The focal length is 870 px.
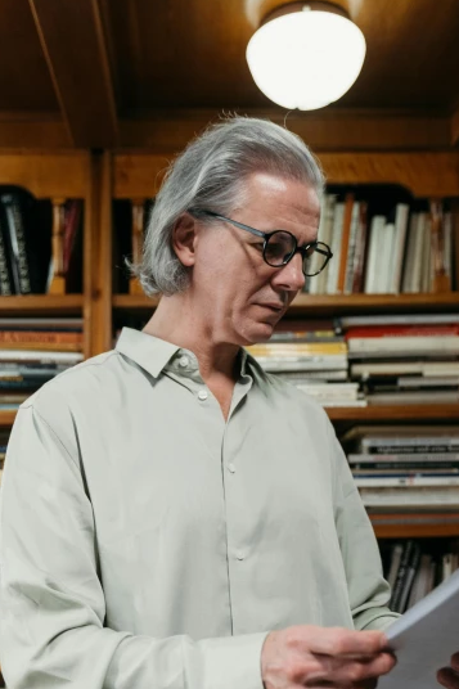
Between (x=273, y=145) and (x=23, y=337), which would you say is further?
(x=23, y=337)

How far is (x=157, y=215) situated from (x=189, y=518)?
0.50 metres

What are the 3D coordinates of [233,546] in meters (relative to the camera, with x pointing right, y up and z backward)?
(0.00, -0.24, -1.01)

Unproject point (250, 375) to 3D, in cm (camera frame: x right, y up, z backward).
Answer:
(3, -4, -122)

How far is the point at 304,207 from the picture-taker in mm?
1191

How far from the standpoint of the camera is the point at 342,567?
3.68 feet

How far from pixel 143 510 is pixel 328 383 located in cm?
131

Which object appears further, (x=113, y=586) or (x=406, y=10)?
(x=406, y=10)

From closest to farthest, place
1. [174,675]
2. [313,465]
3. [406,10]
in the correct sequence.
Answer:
[174,675]
[313,465]
[406,10]

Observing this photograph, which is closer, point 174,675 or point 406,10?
point 174,675

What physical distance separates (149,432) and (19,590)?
0.85ft

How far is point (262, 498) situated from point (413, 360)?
1315mm

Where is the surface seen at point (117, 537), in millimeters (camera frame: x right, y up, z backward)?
(-128, -221, -984)

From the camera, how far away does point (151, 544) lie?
0.99 m

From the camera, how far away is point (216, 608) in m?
0.99

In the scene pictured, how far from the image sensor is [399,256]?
2.34 m

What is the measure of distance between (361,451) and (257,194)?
1.18 meters

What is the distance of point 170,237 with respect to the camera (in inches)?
49.9

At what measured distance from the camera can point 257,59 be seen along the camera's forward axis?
2.00 metres

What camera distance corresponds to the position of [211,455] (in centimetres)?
108

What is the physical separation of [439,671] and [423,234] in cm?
164

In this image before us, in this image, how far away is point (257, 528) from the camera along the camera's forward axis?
103cm

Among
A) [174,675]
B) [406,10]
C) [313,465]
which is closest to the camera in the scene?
[174,675]
